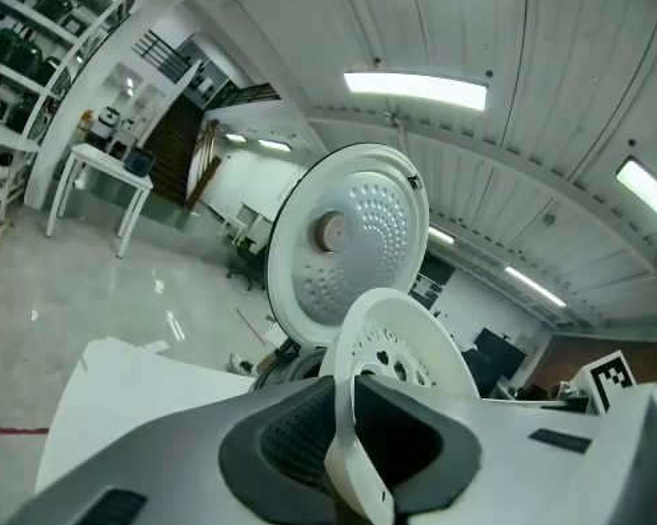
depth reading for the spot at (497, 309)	360 cm
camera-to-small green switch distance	small green switch not found
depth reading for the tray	20 cm
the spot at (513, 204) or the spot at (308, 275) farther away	the spot at (513, 204)
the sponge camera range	sponge not found
